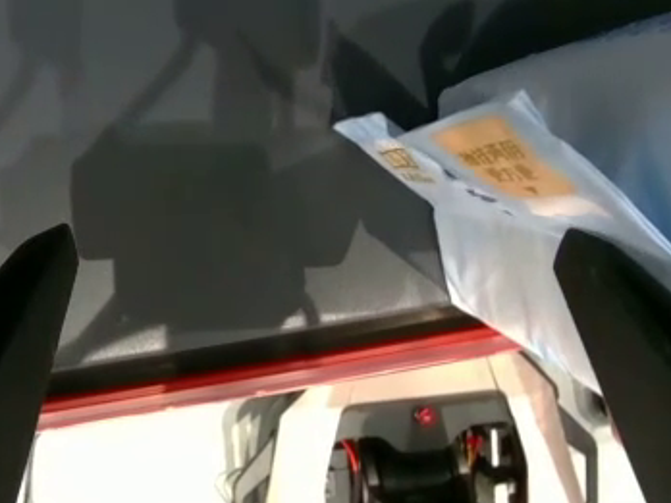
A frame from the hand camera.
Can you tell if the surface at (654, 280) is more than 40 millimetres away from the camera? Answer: Yes.
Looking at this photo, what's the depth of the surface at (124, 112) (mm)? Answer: Maybe 188 millimetres.
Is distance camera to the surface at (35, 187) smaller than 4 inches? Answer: No.
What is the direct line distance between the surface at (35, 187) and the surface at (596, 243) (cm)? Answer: My estimate is 15 centimetres.
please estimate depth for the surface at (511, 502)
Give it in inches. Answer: Somewhere near 40 inches.
